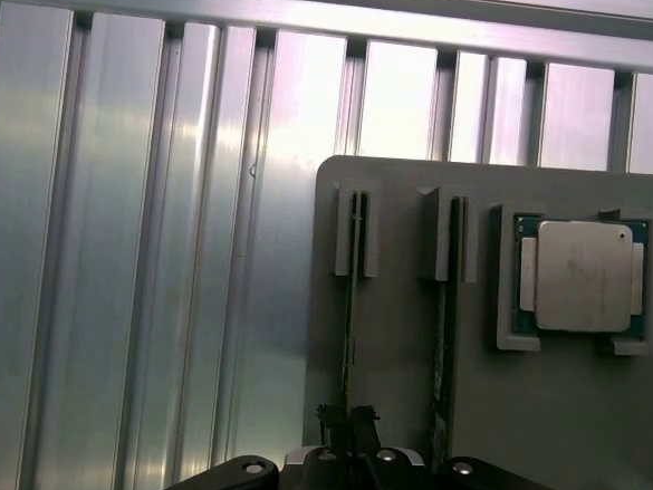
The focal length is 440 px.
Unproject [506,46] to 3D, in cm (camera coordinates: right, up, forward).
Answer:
(8.0, 8.8, 19.5)

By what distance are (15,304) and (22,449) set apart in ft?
0.20

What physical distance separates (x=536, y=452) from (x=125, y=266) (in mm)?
189

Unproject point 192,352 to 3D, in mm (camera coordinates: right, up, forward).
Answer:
(-57, -45, 185)

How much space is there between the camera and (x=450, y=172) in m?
0.19

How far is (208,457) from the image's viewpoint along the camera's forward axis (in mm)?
182

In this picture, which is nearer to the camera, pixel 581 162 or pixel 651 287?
pixel 651 287

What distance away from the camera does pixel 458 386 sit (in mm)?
179

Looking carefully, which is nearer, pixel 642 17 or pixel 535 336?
pixel 535 336

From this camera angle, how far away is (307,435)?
0.18m

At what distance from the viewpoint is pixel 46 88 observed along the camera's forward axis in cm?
18.8

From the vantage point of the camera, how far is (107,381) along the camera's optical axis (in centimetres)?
18.3

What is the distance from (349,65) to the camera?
0.20 meters

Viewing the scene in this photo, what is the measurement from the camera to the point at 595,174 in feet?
0.61

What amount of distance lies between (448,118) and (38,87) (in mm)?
178

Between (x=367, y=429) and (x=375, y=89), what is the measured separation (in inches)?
5.44

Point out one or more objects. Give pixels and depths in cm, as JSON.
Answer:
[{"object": "processor", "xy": [585, 276], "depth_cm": 17.0}, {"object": "ram", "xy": [353, 308], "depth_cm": 16.7}, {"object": "grey holder", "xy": [401, 329], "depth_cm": 18.0}]
